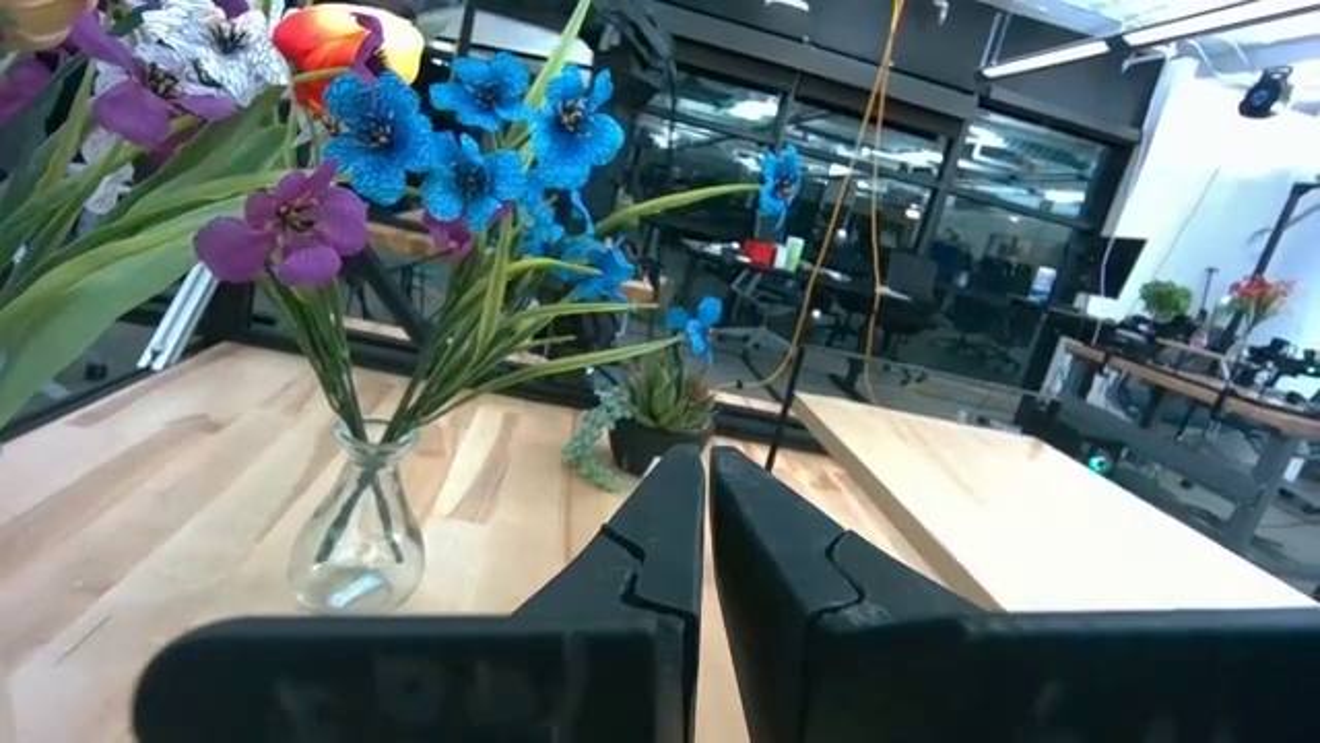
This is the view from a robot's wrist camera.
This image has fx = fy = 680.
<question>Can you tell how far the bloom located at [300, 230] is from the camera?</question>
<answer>Approximately 16.6 centimeters.</answer>
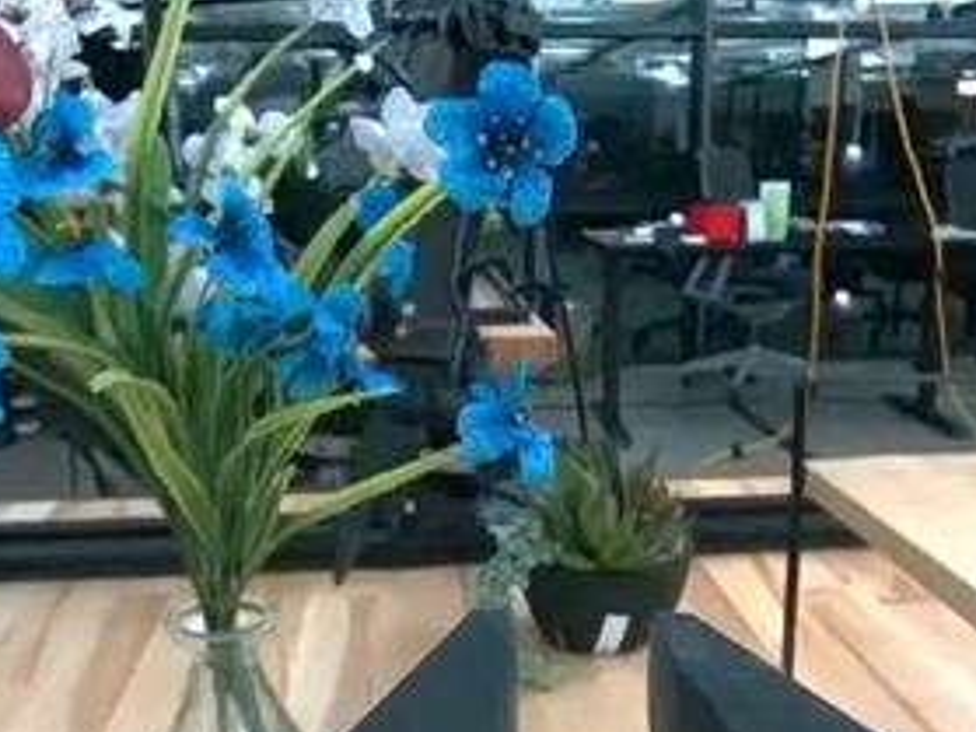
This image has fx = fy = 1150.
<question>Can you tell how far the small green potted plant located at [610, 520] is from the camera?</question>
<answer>Approximately 59.0 centimeters.</answer>
